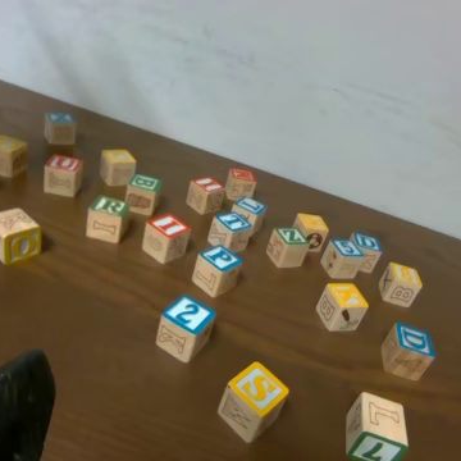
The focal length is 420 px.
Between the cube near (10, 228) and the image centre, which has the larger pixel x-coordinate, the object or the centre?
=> The centre.
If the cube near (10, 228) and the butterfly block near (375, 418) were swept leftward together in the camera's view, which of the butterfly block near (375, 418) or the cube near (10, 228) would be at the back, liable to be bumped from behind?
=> The butterfly block.
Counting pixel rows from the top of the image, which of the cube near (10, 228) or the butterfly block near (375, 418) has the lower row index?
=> The cube.
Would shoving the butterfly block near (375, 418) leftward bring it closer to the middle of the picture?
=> Yes.
